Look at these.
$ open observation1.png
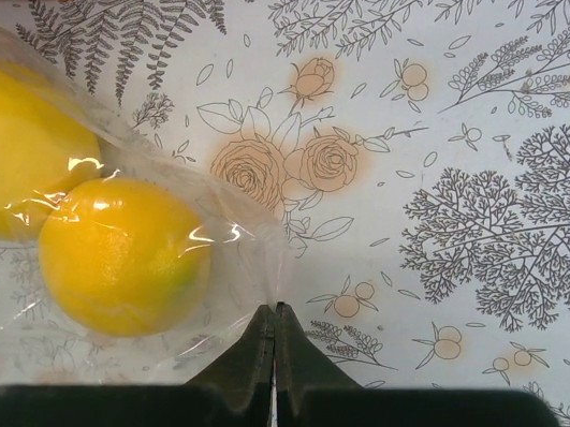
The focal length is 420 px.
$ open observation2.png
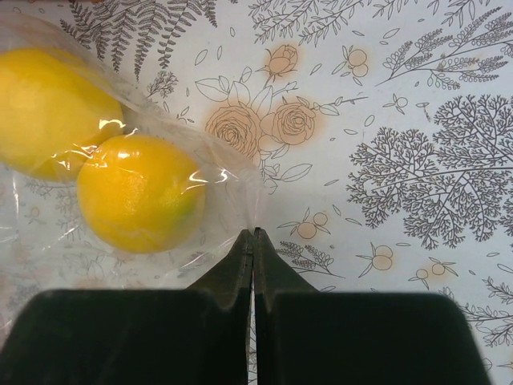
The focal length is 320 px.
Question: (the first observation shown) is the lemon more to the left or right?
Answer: left

